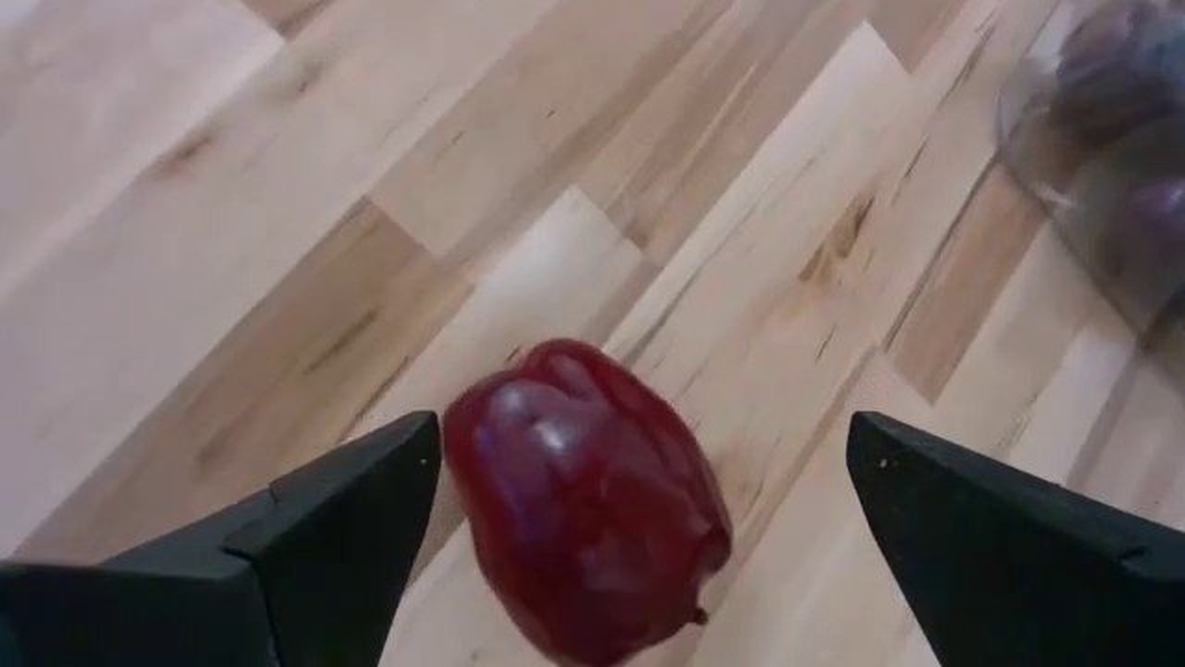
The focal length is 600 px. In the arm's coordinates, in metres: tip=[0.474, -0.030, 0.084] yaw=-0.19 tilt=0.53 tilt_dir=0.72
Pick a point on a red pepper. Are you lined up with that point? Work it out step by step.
Red pepper: at (578, 464)
Where the gripper would land: (581, 425)
Gap right in the image ≈ -0.002 m
Gap up in the image ≈ -0.010 m
Image right, in the arm's axes = (cos(yaw), sin(yaw)) = (cos(-0.19), sin(-0.19)) = (0.982, -0.189)
Image up, in the arm's axes = (-sin(yaw), cos(yaw)) = (0.189, 0.982)
Move = gap right × image right + gap up × image up = -0.002 × (0.982, -0.189) + (-0.010) × (0.189, 0.982) = (-0.004, -0.009) m
New position = tip + move = (0.474, -0.030) + (-0.004, -0.009) = (0.470, -0.039) m
Distance to move = √((-0.004)² + (-0.009)²) = 0.010 m
Lined up (within 0.02 m)? 0.010 < 0.02, so yes
